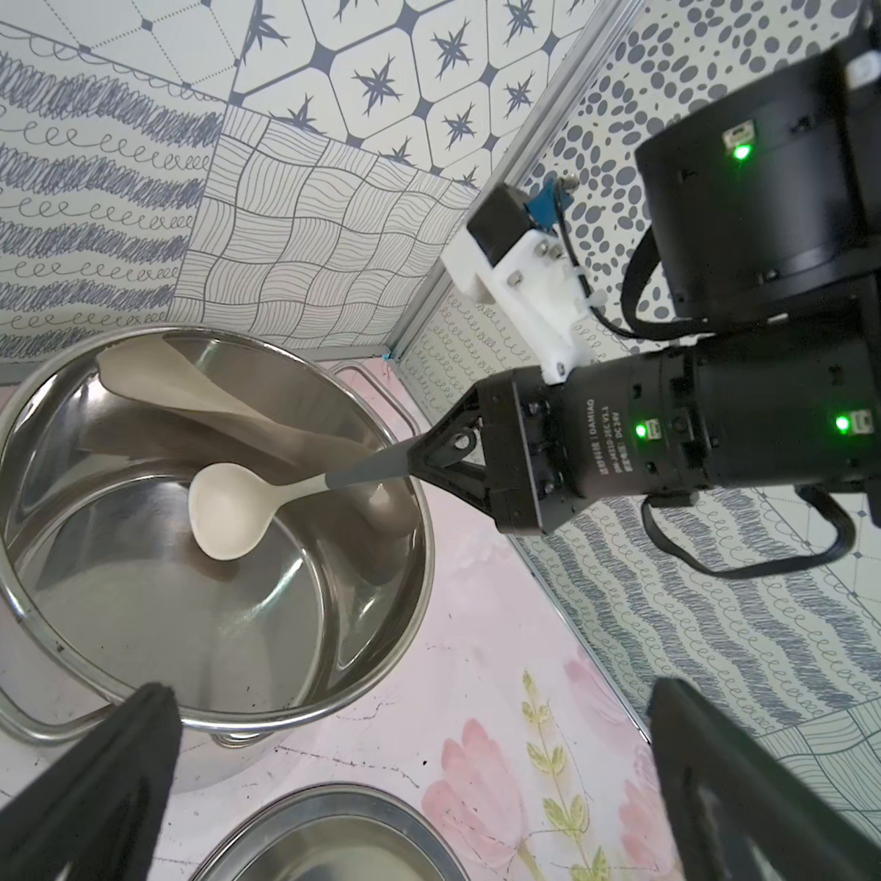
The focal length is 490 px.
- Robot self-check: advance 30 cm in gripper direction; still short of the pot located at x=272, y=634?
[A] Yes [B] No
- B
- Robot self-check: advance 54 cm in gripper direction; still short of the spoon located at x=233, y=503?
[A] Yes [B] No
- B
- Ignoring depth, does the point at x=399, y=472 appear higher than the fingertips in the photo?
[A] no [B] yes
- B
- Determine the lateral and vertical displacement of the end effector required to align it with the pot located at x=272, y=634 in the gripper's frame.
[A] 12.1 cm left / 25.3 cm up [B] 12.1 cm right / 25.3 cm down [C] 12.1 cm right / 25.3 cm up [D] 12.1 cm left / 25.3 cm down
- D
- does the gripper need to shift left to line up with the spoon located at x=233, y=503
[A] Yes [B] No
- A
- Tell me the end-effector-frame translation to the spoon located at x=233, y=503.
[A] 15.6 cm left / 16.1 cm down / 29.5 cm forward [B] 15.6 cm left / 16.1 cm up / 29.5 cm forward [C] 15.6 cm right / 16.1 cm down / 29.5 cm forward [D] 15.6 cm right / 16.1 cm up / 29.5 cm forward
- A
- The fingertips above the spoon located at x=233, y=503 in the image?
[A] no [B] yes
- A
